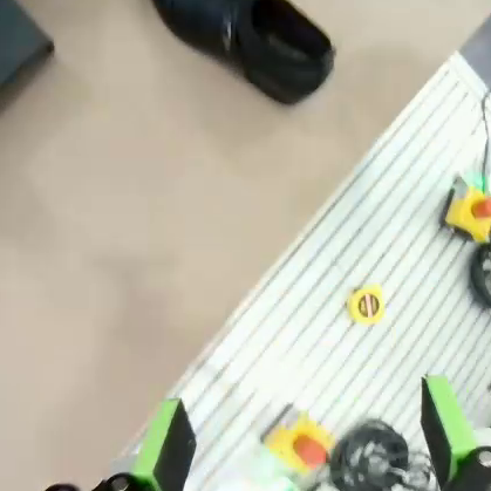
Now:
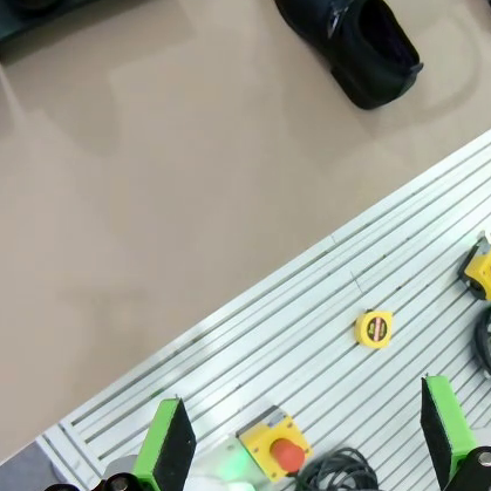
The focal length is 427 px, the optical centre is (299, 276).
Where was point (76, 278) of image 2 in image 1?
[67, 368]
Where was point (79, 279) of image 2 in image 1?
[70, 368]
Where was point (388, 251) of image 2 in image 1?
[361, 223]
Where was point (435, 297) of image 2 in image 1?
[421, 252]
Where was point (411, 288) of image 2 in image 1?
[395, 252]
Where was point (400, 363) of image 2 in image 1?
[401, 327]
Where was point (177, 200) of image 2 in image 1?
[131, 267]
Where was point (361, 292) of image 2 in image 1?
[344, 272]
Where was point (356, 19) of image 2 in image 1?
[250, 23]
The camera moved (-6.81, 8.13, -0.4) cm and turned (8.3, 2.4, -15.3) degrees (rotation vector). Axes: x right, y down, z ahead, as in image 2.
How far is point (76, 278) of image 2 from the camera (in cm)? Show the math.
Same point in image 1: (67, 368)
Lens distortion: too large to triangulate
Depth by eye ≈ 38.4 cm
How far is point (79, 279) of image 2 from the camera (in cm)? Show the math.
Same point in image 1: (70, 368)
Lens distortion: too large to triangulate
Depth by eye ≈ 38.4 cm
